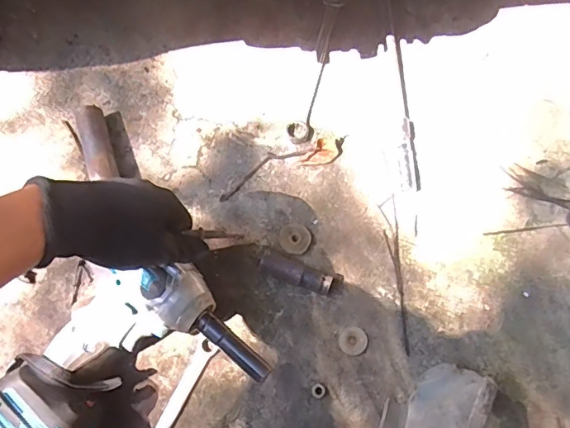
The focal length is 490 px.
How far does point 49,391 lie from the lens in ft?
1.434

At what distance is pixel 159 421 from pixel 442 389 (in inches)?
10.97

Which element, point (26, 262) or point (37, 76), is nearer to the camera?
point (26, 262)

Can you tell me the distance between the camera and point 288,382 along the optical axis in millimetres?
501

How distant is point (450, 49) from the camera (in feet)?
2.040

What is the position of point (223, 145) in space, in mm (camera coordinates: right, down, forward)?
(-74, -82, 585)

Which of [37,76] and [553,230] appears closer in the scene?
[553,230]

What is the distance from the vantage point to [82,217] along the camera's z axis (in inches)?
12.24

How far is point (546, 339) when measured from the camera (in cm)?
51.1

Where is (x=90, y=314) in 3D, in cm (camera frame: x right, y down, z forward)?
(-18.2, 9.4, 45.5)

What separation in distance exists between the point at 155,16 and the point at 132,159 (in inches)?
7.80

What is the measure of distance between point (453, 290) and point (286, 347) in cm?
19.1

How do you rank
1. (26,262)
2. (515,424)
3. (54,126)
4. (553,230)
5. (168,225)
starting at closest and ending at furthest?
(26,262) → (168,225) → (515,424) → (553,230) → (54,126)

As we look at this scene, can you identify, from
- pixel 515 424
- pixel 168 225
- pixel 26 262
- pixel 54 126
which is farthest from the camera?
pixel 54 126

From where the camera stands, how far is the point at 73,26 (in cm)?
64.1

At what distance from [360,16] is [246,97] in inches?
7.18

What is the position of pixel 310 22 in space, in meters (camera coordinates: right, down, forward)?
(0.033, -0.247, 0.631)

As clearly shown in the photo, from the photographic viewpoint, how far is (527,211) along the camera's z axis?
1.810ft

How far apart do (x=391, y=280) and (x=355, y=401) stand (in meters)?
0.132

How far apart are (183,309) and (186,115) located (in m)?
0.264

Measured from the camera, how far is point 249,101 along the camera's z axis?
0.602 metres

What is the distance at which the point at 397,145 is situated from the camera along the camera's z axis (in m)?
0.565

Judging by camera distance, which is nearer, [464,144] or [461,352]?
[461,352]
